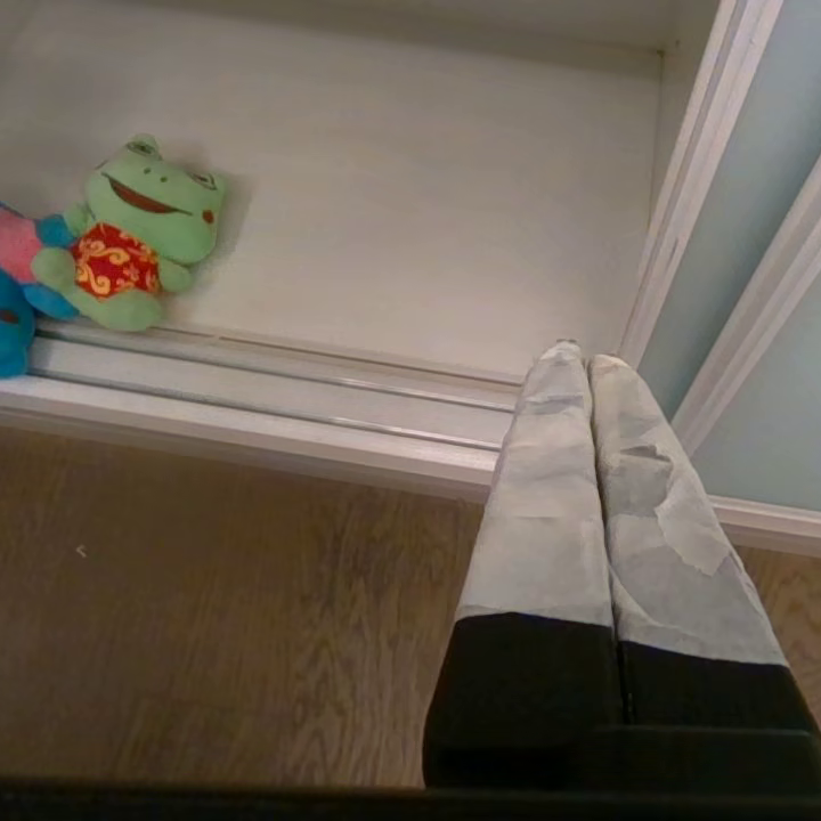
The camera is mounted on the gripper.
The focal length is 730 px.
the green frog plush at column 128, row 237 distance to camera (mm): 706
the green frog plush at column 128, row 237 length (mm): 171
